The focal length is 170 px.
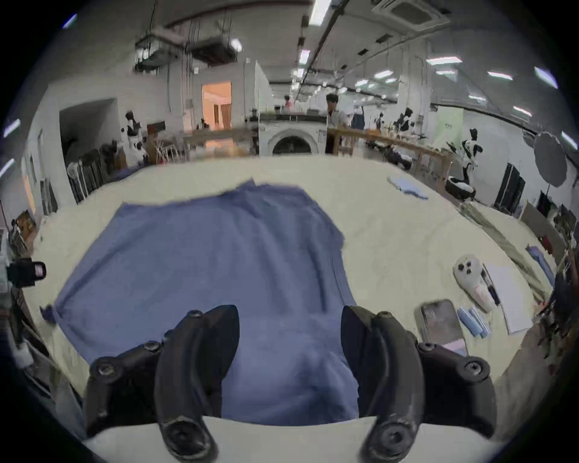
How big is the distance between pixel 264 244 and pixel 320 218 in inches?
5.39

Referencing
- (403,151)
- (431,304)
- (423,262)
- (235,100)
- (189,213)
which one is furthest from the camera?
(235,100)

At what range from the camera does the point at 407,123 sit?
2843 millimetres

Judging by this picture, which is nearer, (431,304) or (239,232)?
(431,304)

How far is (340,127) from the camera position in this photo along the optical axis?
4.383 feet

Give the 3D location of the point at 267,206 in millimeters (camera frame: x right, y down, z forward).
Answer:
(-54, -59, 407)

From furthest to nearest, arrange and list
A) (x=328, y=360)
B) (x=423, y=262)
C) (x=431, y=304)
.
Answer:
(x=423, y=262) → (x=431, y=304) → (x=328, y=360)

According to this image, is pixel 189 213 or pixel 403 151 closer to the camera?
pixel 189 213

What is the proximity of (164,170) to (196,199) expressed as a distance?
646 mm

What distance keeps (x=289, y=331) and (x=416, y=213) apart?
0.50 metres

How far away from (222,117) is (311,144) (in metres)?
5.89

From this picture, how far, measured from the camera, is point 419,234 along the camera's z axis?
0.35 m

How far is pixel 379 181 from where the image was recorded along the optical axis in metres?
0.64

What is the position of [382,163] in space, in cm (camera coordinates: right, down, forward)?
(61.0, -44.6, 96.3)

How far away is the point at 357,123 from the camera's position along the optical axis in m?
1.69

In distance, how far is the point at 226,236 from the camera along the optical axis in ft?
1.11

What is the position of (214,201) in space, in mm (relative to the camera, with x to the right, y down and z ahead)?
(-204, -82, 438)

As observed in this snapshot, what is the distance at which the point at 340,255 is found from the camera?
291 millimetres

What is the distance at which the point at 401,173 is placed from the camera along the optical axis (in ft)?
2.72

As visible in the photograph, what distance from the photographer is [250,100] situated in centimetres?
478.6

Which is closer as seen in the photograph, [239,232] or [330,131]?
[239,232]

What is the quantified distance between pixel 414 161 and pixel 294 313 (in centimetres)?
497.4

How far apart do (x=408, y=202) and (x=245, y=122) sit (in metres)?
2.82
